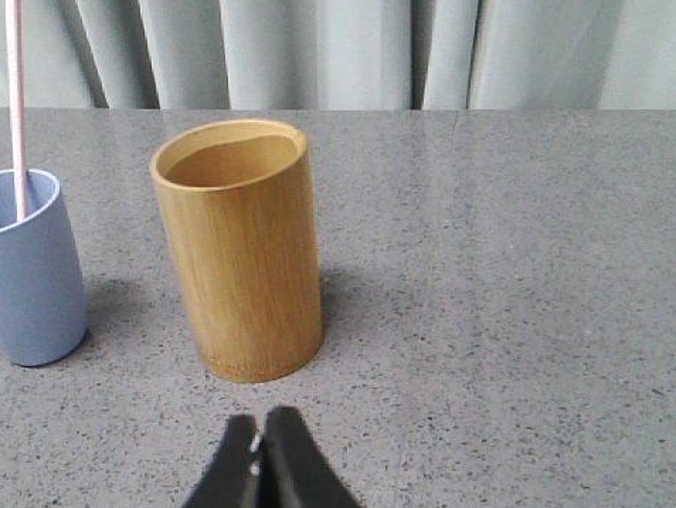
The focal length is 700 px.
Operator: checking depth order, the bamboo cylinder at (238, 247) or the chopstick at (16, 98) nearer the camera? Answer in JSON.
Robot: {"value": "bamboo cylinder"}
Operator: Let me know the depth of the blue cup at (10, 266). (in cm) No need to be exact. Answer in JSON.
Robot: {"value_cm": 38}
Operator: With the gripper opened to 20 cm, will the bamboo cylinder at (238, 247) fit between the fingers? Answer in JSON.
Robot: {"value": true}
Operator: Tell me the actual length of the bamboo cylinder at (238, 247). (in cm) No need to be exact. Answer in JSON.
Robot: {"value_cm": 15}
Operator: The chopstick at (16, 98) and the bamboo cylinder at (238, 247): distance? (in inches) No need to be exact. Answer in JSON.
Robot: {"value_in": 7}
